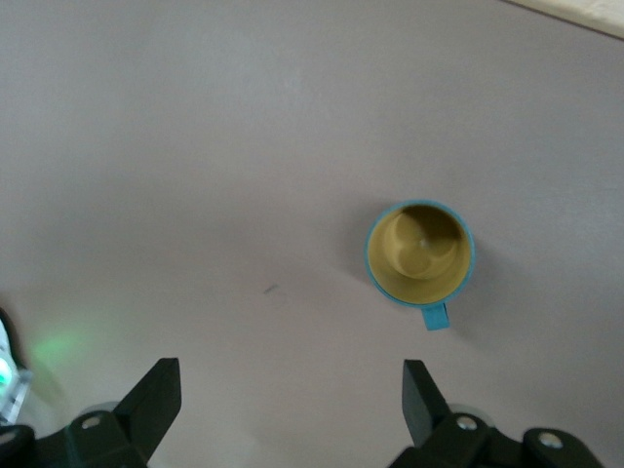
Prompt: gripper has to go left to reach the cup @ <419, 251>? Return a boolean.
Response: False

Prompt: L/R offset to the handle @ <436, 319> from the tips in cm?
Response: 10.5 cm to the right.

Prompt: How far should the end effector advance along its axis to be level with the handle @ <436, 319> in cm?
Response: 13.0 cm.

Prompt: How far should the fingers shift up or down, in the wrist frame, to be in line with the cup @ <419, 251> in cm?
Response: 3.0 cm up.

